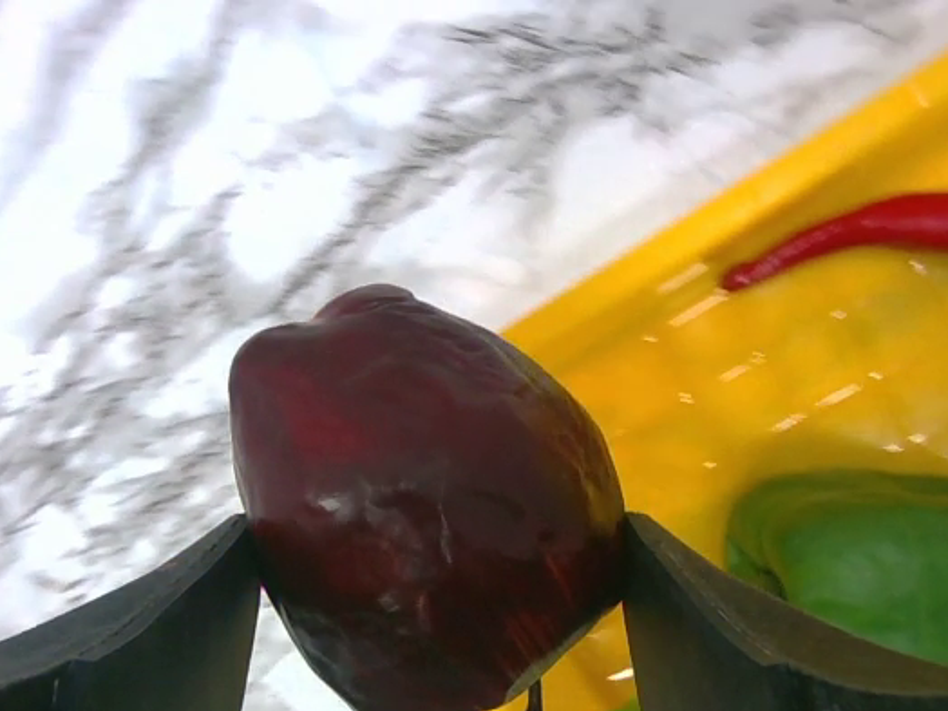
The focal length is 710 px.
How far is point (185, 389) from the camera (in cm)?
30.7
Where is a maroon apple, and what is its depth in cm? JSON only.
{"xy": [431, 496], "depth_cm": 11.1}
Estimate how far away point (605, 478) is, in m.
0.134
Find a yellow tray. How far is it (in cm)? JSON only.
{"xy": [898, 360], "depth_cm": 23.3}
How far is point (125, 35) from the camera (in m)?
0.297
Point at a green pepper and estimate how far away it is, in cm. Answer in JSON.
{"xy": [923, 565], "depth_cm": 17.4}
